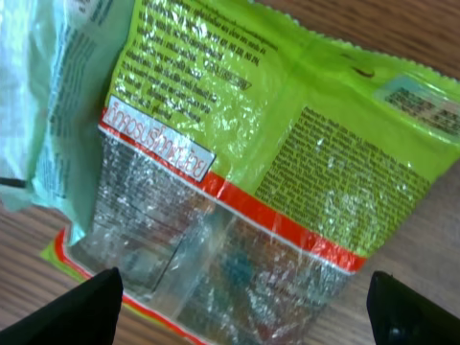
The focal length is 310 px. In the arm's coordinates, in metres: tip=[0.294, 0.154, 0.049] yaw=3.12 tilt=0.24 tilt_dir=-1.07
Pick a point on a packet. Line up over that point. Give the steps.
Packet: pixel (41, 52)
Where the gripper would land: (252, 245)
Error right in the image: about -0.078 m
Error up in the image: about 0.072 m
Image right, in the arm's axes = (cos(yaw), sin(yaw)) = (cos(3.12), sin(3.12)) = (-1.000, 0.022)
Image up, in the arm's axes = (-sin(yaw), cos(yaw)) = (-0.022, -1.000)
Move = error right * image right + error up * image up = -0.078 * (-1.000, 0.022) + 0.072 * (-0.022, -1.000) = (0.076, -0.074) m
New position = tip + move = (0.294, 0.154) + (0.076, -0.074) = (0.370, 0.080) m
Length of the move = sqrt(0.076^2 + (-0.074)^2) = 0.106 m
Lined up already (within 0.02 m)? 0.106 >= 0.02, so no
